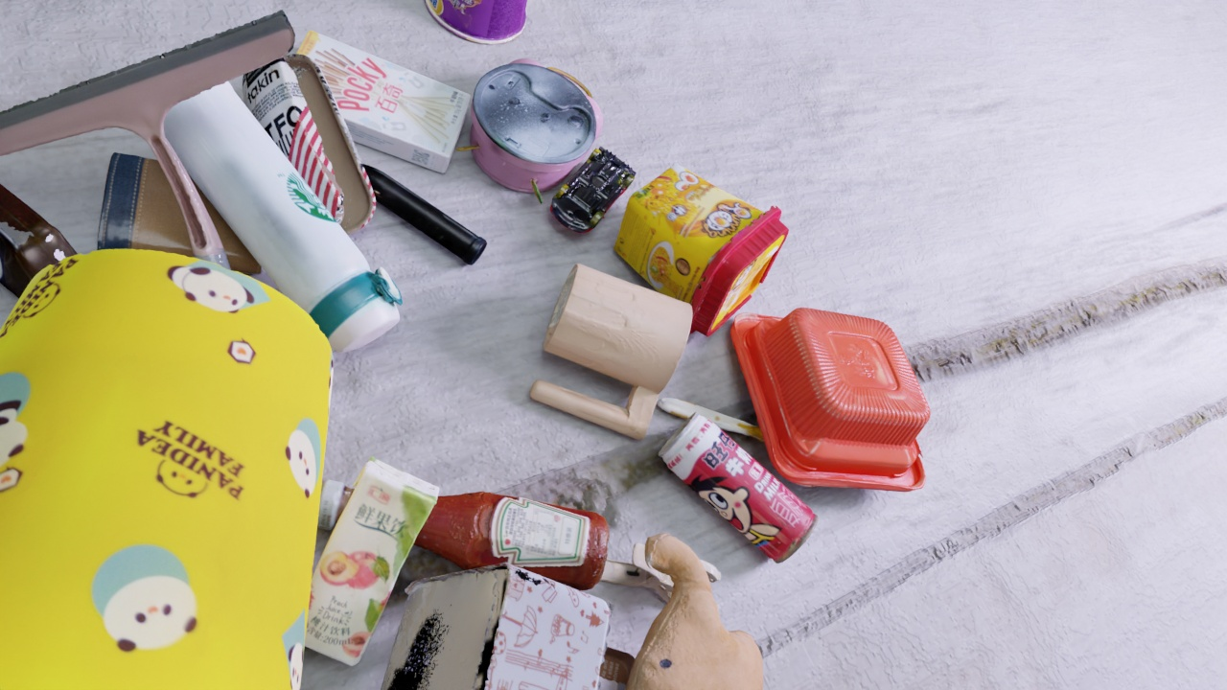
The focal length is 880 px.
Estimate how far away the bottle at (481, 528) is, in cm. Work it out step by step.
Edge pixels: (321, 503), (608, 554)
Actual size across the line of sight ≈ 20.9 cm
Size in pixels = √((608 − 321)² + (554 − 503)²) = 291 px
Distance = focal length × actual size / size in pixels = 880 × 20.9 / 291 = 63.2 cm
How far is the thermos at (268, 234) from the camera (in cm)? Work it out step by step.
Edge pixels: (183, 100), (378, 336)
Actual size across the line of sight ≈ 23.0 cm
Size in pixels = √((378 − 183)² + (336 − 100)²) = 306 px
Distance = focal length × actual size / size in pixels = 880 × 23.0 / 306 = 66.1 cm
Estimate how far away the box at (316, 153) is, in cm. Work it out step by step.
Edge pixels: (264, 66), (367, 223)
Actual size across the line of sight ≈ 15.6 cm
Size in pixels = √((367 − 264)² + (223 − 66)²) = 188 px
Distance = focal length × actual size / size in pixels = 880 × 15.6 / 188 = 73.0 cm
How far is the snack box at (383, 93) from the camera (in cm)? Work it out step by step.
Edge pixels: (296, 51), (464, 120)
Actual size across the line of sight ≈ 16.5 cm
Size in pixels = √((464 − 296)² + (120 − 51)²) = 182 px
Distance = focal length × actual size / size in pixels = 880 × 16.5 / 182 = 79.8 cm
